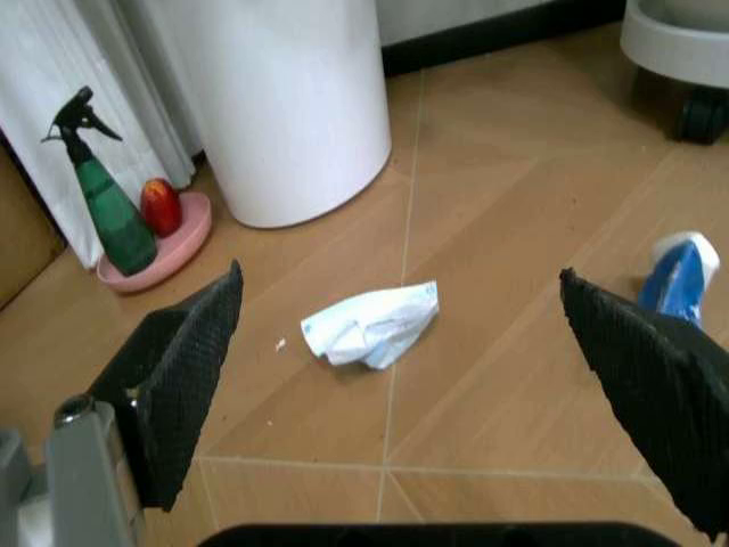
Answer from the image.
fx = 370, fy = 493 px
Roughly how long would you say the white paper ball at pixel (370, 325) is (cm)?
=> 14.4
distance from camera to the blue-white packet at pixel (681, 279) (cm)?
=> 32.3
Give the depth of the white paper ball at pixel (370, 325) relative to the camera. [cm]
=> 42.4
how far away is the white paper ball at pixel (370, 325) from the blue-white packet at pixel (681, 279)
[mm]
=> 293
